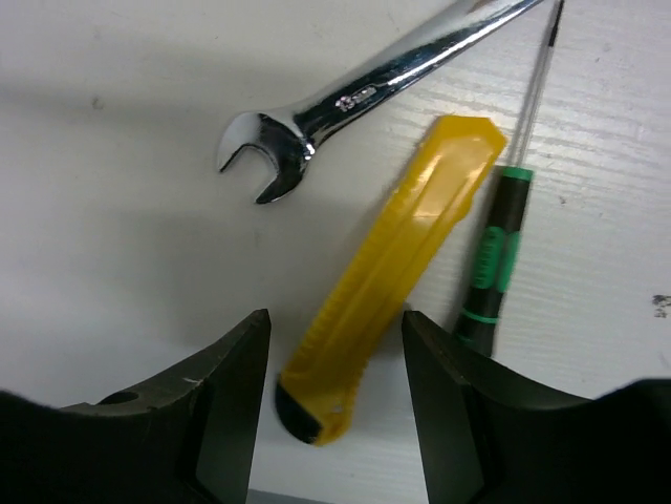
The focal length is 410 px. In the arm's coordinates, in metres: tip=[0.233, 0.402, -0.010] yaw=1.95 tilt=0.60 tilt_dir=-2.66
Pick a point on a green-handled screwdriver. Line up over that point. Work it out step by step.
Green-handled screwdriver: pixel (491, 263)
Where the gripper would land: (335, 319)
Gap right in the image ~ 0.051 m
Gap up in the image ~ 0.024 m
Image right, in the arm's axes = (cos(yaw), sin(yaw)) = (cos(1.95), sin(1.95)) = (-0.370, 0.929)
Image up, in the arm's axes = (-sin(yaw), cos(yaw)) = (-0.929, -0.370)
Move = gap right * image right + gap up * image up = 0.051 * (-0.370, 0.929) + 0.024 * (-0.929, -0.370) = (-0.041, 0.038) m
Goal = tip + move = (0.233, 0.402) + (-0.041, 0.038) = (0.192, 0.440) m
Length of the move = sqrt((-0.041)**2 + 0.038**2) = 0.056 m
Lined up before moving (within 0.02 m)? 0.056 >= 0.02, so no
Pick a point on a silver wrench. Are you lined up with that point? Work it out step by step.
Silver wrench: pixel (356, 97)
Where the gripper would land: (335, 319)
Gap right in the image ~ 0.008 m
Gap up in the image ~ 0.075 m
Image right, in the arm's axes = (cos(yaw), sin(yaw)) = (cos(1.95), sin(1.95)) = (-0.370, 0.929)
Image up, in the arm's axes = (-sin(yaw), cos(yaw)) = (-0.929, -0.370)
Move = gap right * image right + gap up * image up = 0.008 * (-0.370, 0.929) + 0.075 * (-0.929, -0.370) = (-0.073, -0.020) m
Goal = tip + move = (0.233, 0.402) + (-0.073, -0.020) = (0.160, 0.382) m
Length of the move = sqrt((-0.073)**2 + (-0.020)**2) = 0.076 m
Lined up (within 0.02 m)? 0.076 >= 0.02, so no
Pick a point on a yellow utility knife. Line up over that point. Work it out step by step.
Yellow utility knife: pixel (390, 263)
Where the gripper would land: (335, 319)
Gap right in the image ~ 0.019 m
Gap up in the image ~ 0.024 m
Image right, in the arm's axes = (cos(yaw), sin(yaw)) = (cos(1.95), sin(1.95)) = (-0.370, 0.929)
Image up, in the arm's axes = (-sin(yaw), cos(yaw)) = (-0.929, -0.370)
Move = gap right * image right + gap up * image up = 0.019 * (-0.370, 0.929) + 0.024 * (-0.929, -0.370) = (-0.029, 0.009) m
Goal = tip + move = (0.233, 0.402) + (-0.029, 0.009) = (0.204, 0.411) m
Length of the move = sqrt((-0.029)**2 + 0.009**2) = 0.030 m
Lined up before moving (within 0.02 m)? 0.030 >= 0.02, so no
